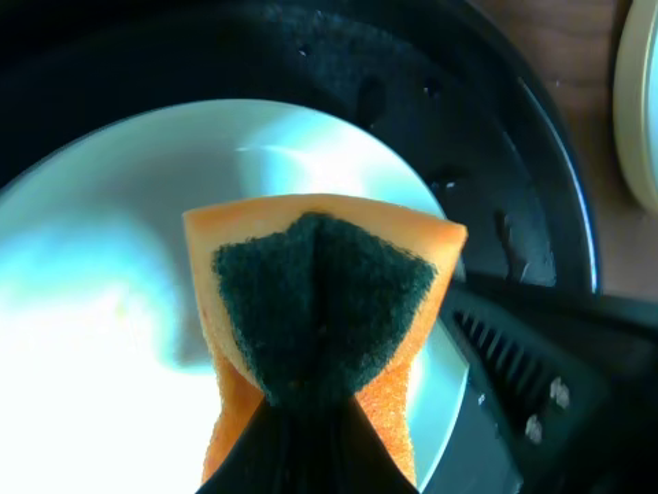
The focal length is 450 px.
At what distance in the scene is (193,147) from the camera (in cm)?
13.5

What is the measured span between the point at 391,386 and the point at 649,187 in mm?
265

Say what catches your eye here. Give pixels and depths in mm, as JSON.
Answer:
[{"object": "plate", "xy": [45, 358], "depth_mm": 124}, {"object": "sponge", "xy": [318, 302], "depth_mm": 85}]

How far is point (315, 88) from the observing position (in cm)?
15.6

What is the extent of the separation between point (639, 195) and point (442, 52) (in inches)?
7.67

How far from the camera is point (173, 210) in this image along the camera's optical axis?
13.6 cm

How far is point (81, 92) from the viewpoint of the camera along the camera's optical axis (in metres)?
0.118

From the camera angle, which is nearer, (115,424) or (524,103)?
(115,424)

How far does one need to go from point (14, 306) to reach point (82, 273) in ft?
0.062

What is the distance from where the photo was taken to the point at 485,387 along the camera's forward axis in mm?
165

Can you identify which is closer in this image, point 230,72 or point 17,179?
point 17,179

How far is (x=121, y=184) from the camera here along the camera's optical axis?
125 millimetres

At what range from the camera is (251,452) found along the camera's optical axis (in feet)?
0.208

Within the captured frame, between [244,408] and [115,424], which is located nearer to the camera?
[244,408]

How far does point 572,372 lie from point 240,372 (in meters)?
0.093

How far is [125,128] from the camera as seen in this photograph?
4.72 inches

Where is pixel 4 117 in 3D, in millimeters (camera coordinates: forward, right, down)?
(109, -83, -33)

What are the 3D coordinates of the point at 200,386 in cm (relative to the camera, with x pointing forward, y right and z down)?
(14.9, -4.4, 4.7)
